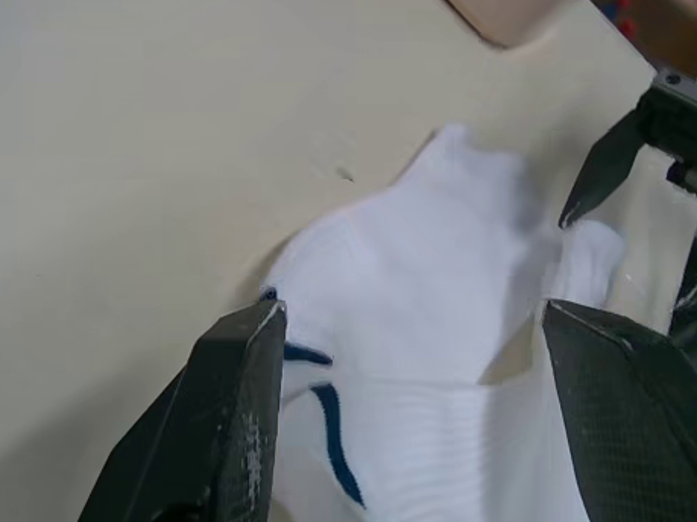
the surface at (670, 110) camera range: 9.6 inches
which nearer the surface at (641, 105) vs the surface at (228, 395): the surface at (228, 395)
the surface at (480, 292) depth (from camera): 9.6 inches
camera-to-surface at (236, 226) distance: 7.8 inches
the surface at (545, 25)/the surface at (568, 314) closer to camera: the surface at (568, 314)
